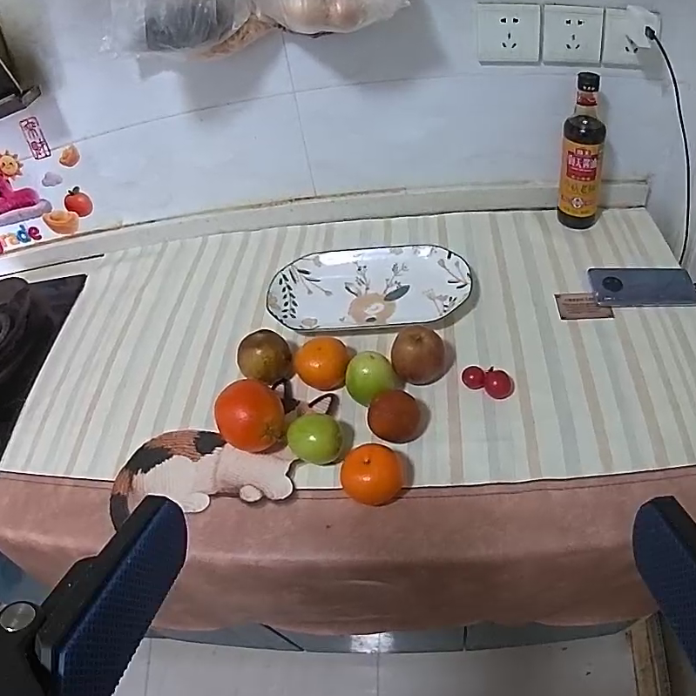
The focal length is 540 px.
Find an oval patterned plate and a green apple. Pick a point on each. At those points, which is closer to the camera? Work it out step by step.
Oval patterned plate: at (376, 287), depth ≈ 73.6 cm
Green apple: at (314, 436), depth ≈ 54.5 cm
Compare the depths: 54.5 < 73.6
Closer: green apple
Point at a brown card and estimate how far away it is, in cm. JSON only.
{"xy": [575, 307], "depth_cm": 69.2}
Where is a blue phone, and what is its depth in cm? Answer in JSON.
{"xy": [638, 287], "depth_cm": 70.0}
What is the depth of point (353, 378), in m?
0.586
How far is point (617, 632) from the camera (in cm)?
106.9
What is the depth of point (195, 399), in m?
0.641
